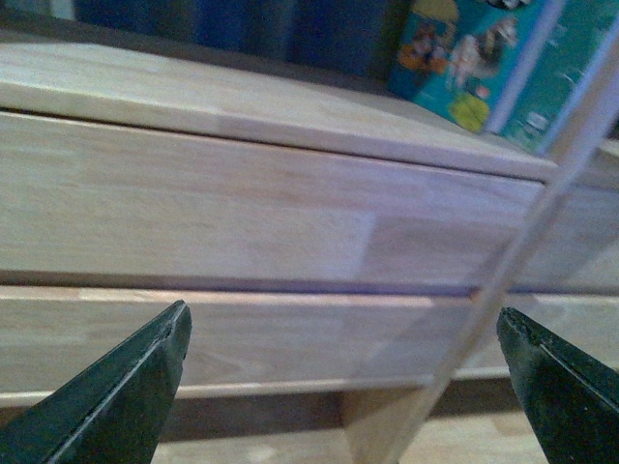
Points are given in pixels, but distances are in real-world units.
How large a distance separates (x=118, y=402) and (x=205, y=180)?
9.49 inches

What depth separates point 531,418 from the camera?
0.09 metres

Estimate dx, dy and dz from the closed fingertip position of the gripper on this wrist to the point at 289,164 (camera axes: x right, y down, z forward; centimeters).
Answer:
(-2.4, -7.8, 19.9)

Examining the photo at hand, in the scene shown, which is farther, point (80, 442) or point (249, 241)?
point (249, 241)

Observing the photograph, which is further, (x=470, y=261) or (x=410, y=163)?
(x=470, y=261)

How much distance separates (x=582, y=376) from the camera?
0.240 ft

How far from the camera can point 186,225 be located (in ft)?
1.03

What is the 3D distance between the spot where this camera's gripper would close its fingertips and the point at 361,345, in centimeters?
36.5

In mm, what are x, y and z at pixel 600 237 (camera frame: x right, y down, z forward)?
(328, 0, 430)

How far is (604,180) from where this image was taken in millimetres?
382

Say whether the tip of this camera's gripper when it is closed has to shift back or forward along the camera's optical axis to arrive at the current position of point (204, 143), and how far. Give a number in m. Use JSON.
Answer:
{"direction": "forward", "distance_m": 0.176}

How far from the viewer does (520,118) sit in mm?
383

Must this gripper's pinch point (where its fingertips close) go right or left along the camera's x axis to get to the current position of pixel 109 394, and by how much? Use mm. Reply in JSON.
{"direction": "left", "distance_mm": 44}

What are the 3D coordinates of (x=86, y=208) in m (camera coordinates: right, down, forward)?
(-0.167, -0.022, 0.288)

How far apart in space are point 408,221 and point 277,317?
16.1cm

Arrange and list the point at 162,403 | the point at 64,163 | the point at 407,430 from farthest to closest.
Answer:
1. the point at 407,430
2. the point at 64,163
3. the point at 162,403

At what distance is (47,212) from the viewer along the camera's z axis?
284 mm

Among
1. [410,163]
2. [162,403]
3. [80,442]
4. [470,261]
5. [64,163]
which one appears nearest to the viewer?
[80,442]

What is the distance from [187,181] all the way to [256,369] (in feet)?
0.79

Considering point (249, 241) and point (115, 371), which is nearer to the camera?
point (115, 371)

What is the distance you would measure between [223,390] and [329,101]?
339mm

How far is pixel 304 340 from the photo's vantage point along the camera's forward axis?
0.42 m

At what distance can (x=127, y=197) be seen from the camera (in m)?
0.29

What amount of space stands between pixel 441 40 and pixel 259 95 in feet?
0.75

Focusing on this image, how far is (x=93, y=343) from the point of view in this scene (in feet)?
1.20

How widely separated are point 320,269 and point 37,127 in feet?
0.81

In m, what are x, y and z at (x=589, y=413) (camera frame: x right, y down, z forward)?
(0.053, 0.033, 0.072)
